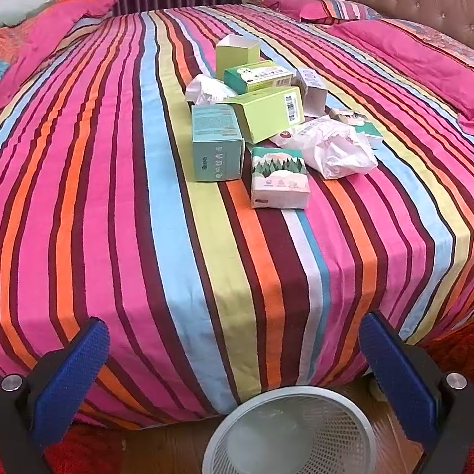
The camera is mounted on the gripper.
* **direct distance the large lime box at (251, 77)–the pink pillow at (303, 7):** 92 centimeters.
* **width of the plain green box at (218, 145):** 5 centimeters.
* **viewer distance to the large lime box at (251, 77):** 36 centimeters.
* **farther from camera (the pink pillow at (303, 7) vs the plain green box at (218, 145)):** The pink pillow.
